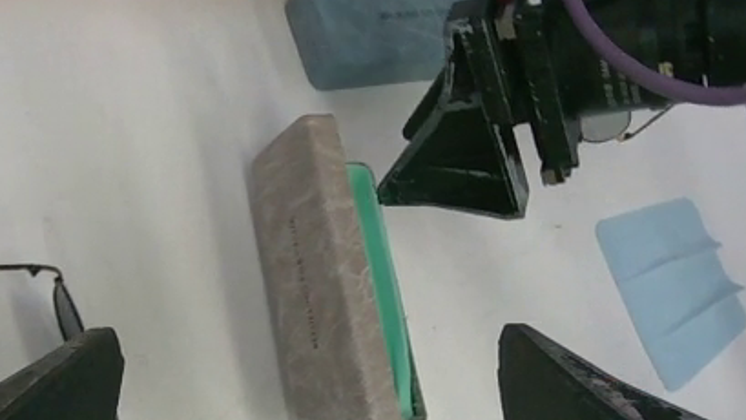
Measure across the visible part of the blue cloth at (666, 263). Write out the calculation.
Actual span: about 13.0 cm
Opposite edges: (640, 211), (713, 358)
Apparent span = sqrt((713 - 640)^2 + (358 - 211)^2) = 164 px
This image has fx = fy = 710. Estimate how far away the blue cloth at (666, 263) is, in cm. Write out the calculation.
Distance from the camera = focal length * actual span / apparent span = 710 * 13.0 / 164 = 56.3 cm
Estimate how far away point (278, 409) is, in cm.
38.1
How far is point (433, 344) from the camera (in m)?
0.44
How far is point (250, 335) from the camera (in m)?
0.39
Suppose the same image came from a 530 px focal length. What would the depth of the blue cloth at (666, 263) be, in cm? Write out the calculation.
Distance from the camera = focal length * actual span / apparent span = 530 * 13.0 / 164 = 42.0 cm
